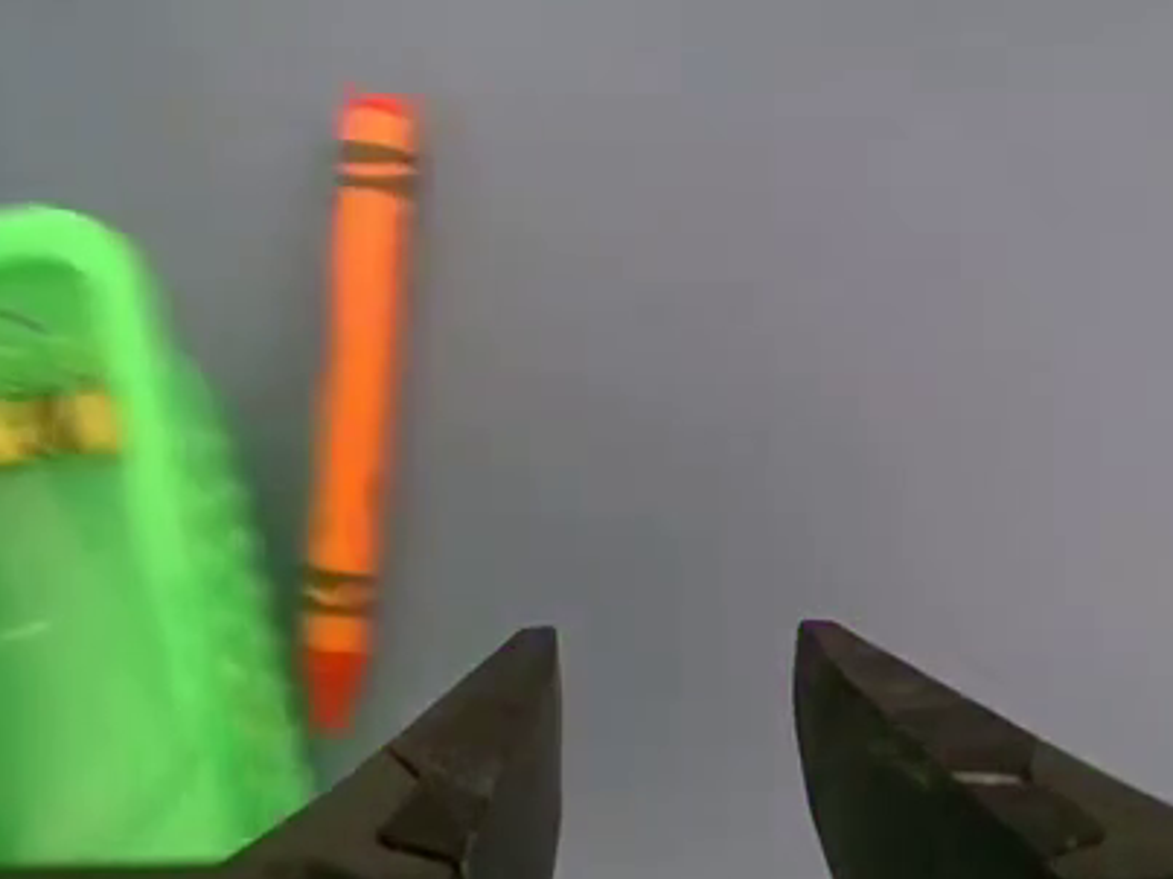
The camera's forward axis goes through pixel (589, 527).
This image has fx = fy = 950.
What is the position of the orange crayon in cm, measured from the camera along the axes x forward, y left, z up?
(14.0, 3.4, 1.6)
